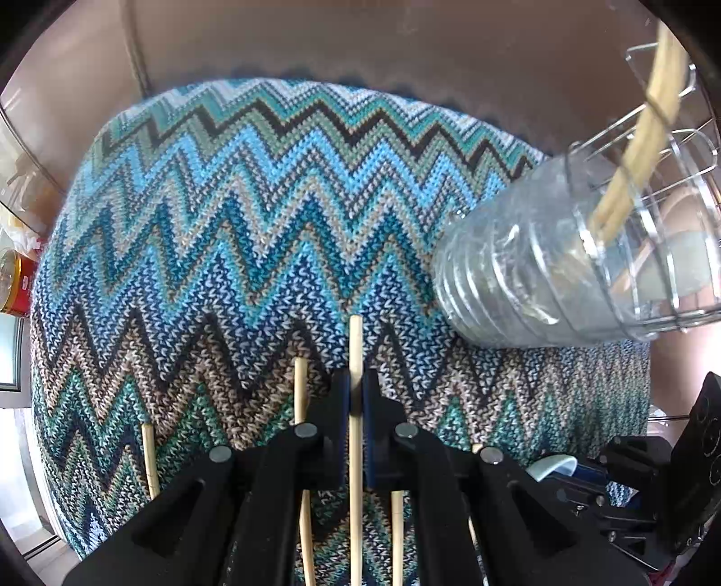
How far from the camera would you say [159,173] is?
0.13 m

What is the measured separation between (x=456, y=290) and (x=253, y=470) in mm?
116

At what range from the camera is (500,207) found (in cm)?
9.8

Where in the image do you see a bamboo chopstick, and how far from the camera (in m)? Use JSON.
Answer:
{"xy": [355, 343], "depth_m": 0.129}

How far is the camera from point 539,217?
7.5cm

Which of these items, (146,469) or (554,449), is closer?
(146,469)

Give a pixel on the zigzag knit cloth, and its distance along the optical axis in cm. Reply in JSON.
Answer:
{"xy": [225, 233], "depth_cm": 13.5}

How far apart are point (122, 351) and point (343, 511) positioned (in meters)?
0.15

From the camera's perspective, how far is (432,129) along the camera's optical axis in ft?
0.62

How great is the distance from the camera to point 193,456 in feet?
0.35

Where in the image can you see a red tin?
(16, 289)

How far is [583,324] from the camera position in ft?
0.24

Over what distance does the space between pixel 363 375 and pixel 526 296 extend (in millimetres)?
75

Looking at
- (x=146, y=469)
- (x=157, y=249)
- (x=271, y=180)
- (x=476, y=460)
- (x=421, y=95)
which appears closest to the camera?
(x=476, y=460)

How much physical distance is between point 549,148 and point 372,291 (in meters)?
0.27

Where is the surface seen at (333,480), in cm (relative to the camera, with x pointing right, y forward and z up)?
(-0.7, 6.8, -5.1)

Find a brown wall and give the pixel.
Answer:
(360,45)

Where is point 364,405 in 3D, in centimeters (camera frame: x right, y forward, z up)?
(0.3, 10.1, -3.9)

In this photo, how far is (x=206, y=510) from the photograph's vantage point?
0.04 m

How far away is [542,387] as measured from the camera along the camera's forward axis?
6.25 inches
